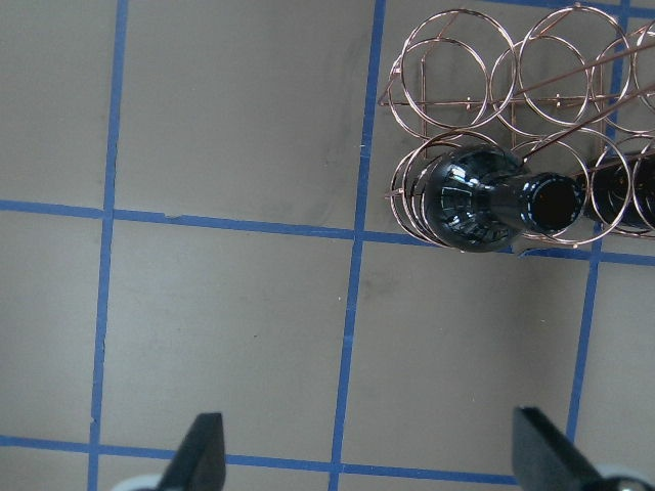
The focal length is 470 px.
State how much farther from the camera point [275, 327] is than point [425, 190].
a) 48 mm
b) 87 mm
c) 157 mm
c
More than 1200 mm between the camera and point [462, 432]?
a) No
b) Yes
a
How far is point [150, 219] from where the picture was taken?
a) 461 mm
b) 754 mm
a
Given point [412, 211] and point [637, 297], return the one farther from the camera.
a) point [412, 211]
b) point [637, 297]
b
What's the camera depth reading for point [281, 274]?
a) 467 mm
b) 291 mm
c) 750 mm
a
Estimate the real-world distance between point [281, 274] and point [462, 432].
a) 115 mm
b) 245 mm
b
